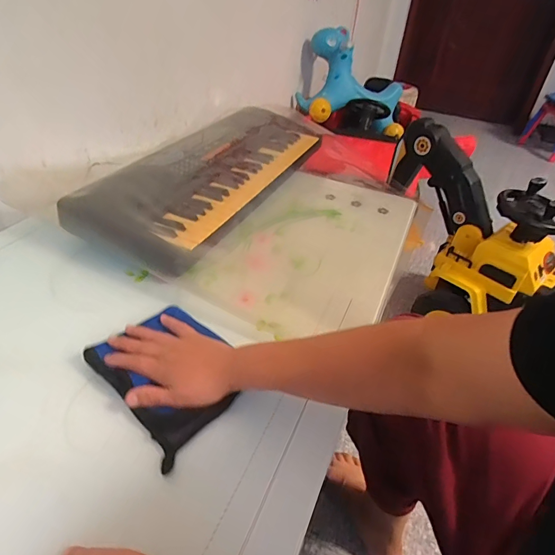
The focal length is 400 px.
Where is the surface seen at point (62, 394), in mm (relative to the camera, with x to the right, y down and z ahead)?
(-258, 141, 477)

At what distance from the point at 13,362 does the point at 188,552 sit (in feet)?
1.083

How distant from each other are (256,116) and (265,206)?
412 millimetres

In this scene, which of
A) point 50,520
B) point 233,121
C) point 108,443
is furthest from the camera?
point 233,121

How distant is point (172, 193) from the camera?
0.750 metres

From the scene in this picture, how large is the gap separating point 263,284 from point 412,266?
0.963 meters

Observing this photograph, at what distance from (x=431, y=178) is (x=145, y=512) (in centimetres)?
107.5

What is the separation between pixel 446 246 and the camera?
3.766 feet

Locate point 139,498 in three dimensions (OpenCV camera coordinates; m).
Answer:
(-0.138, 0.221, 0.398)

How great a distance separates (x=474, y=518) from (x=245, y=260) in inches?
18.91

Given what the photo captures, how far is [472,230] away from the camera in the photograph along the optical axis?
3.567ft

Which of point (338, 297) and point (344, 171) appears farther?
point (344, 171)

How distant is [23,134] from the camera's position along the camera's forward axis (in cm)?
75.5

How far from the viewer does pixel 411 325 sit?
0.397m

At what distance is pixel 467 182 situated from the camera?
108.6 cm

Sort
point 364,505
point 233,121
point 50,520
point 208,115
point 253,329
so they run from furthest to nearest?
point 208,115 → point 233,121 → point 364,505 → point 253,329 → point 50,520

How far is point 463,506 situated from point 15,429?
0.517 meters

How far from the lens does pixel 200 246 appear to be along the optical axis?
66.5 centimetres

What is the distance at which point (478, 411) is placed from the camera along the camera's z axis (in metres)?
0.338

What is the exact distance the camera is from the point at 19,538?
1.198ft

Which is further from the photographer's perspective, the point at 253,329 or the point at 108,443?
the point at 253,329

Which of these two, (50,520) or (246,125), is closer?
(50,520)

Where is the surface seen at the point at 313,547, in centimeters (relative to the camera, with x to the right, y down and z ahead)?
(7.0, 51.9, 76.5)
